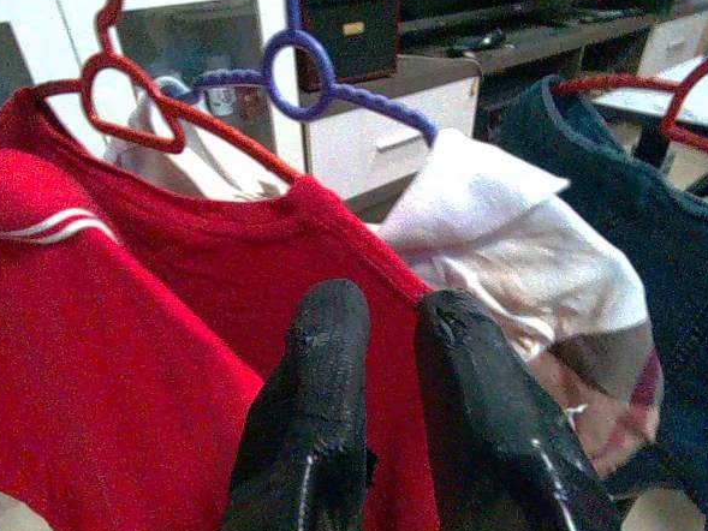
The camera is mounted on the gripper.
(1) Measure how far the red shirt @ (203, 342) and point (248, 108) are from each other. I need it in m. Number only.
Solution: 0.836
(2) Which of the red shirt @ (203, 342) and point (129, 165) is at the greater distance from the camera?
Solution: point (129, 165)
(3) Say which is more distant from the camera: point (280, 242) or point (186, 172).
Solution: point (186, 172)
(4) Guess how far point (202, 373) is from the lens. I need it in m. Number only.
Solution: 0.169
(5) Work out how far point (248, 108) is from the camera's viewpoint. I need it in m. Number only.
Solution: 0.922
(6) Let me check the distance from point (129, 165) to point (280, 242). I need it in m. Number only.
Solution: 0.128
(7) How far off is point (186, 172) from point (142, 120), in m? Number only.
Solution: 0.034
